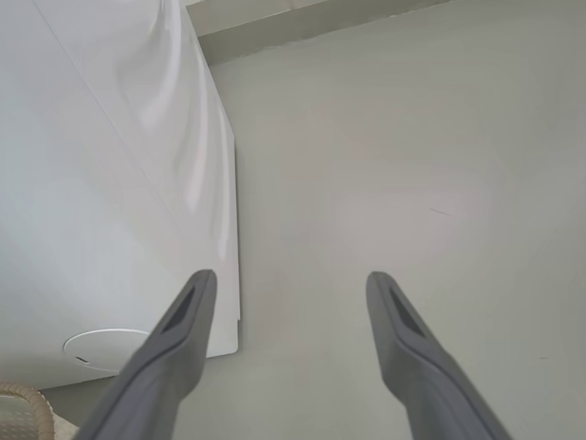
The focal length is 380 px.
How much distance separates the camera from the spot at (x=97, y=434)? 5.7 centimetres
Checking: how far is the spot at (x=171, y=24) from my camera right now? 47.7 centimetres
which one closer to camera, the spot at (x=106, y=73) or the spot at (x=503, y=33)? the spot at (x=106, y=73)
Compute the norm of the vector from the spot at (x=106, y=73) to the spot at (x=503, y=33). 83.0 centimetres
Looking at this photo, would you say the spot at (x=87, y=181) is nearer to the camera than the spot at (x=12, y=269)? yes
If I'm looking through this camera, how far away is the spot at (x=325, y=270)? 51.1 centimetres
